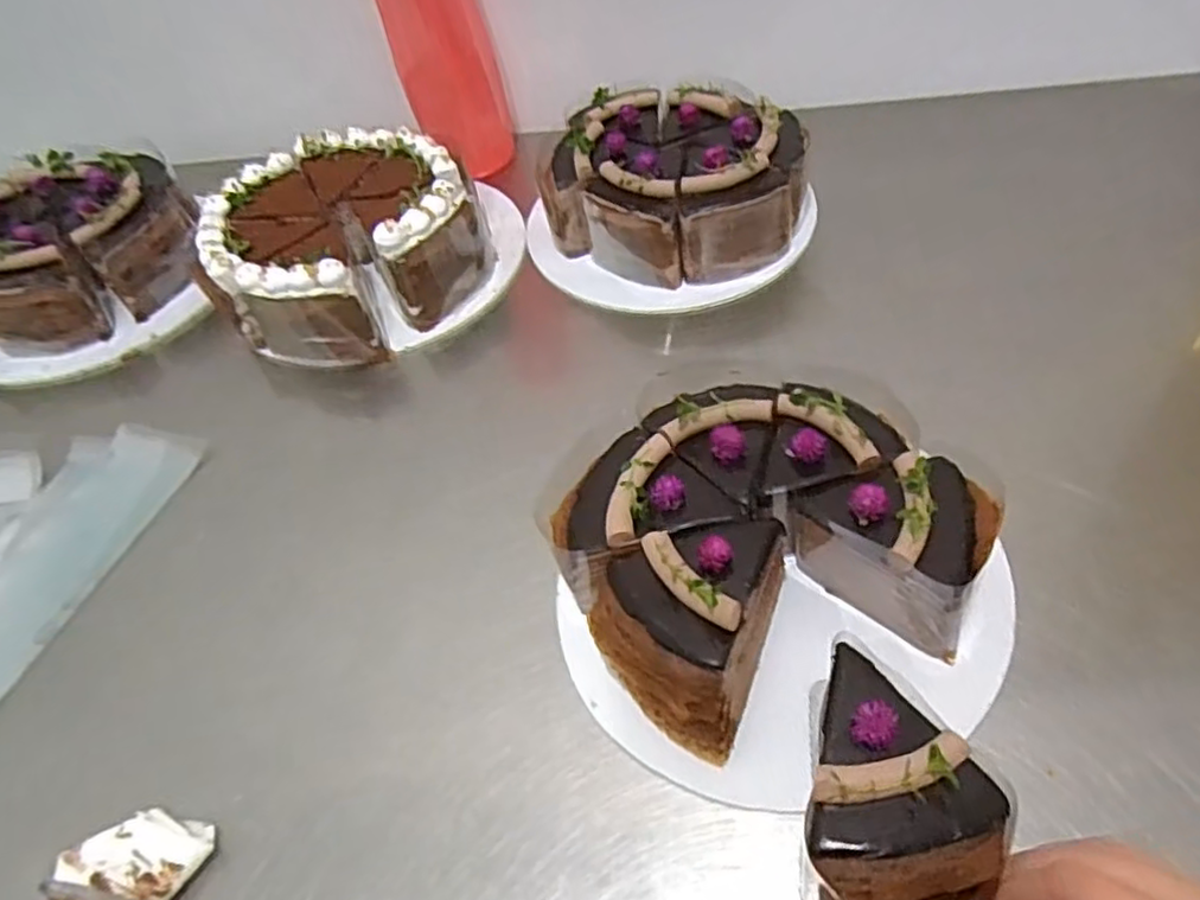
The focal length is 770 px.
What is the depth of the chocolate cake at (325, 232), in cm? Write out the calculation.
Endpoints: (194, 249), (493, 249)
Actual size ≈ 20.7 cm
Size in pixels = 493 − 194 = 299 px
Distance from the camera = focal length × actual size ÷ size in pixels = 770 × 20.7 ÷ 299 = 53.3 cm
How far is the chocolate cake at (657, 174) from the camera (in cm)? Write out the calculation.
Endpoints: (538, 186), (807, 186)
Actual size ≈ 19.0 cm
Size in pixels = 807 − 538 = 269 px
Distance from the camera = focal length × actual size ÷ size in pixels = 770 × 19.0 ÷ 269 = 54.4 cm
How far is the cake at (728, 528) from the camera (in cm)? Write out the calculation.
Endpoints: (604, 661), (995, 487)
Actual size ≈ 19.7 cm
Size in pixels = √((995 − 604)² + (661 − 487)²) = 428 px
Distance from the camera = focal length × actual size ÷ size in pixels = 770 × 19.7 ÷ 428 = 35.4 cm
